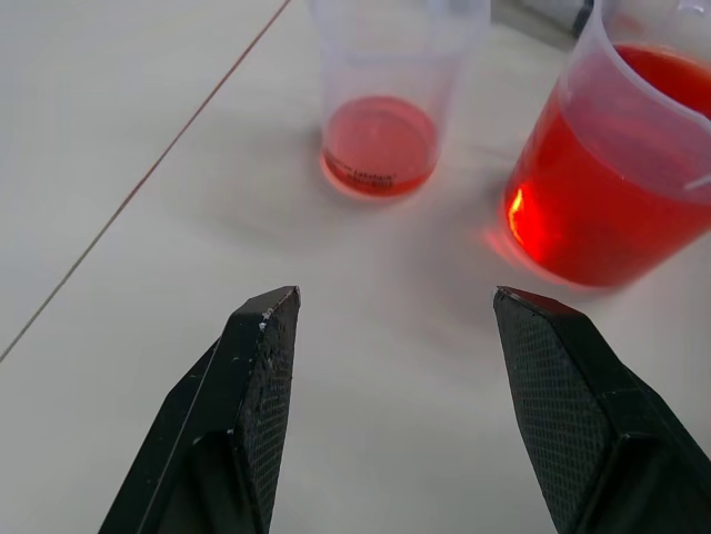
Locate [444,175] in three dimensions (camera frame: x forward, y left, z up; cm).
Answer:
(24.1, -4.9, 5.2)

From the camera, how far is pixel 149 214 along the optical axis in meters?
0.22

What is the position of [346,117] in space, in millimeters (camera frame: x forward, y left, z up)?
(202, 4, 71)

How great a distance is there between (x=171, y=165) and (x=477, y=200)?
0.542 ft

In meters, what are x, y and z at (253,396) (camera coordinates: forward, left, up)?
(0.065, 0.015, -0.019)

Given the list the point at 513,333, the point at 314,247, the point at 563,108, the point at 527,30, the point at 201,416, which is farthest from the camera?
the point at 527,30

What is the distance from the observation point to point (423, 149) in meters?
0.21

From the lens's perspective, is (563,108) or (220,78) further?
(220,78)

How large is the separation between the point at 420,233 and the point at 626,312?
10.6 cm

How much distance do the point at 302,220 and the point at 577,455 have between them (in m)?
0.18

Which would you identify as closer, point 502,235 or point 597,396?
point 597,396

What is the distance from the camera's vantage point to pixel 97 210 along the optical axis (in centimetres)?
22.3

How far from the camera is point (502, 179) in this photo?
0.24 meters

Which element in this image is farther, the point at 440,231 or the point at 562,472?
the point at 440,231

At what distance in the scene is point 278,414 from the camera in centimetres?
7.6

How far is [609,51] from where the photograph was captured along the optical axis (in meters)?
0.14

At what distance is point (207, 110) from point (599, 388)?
0.829 feet

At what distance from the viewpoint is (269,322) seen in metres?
0.07

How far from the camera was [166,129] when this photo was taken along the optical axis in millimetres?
248

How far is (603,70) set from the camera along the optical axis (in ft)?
0.45

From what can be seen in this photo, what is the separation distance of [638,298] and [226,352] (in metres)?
0.21

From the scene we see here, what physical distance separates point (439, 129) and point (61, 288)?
198 millimetres

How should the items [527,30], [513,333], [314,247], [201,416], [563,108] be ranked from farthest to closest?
[527,30], [314,247], [563,108], [513,333], [201,416]
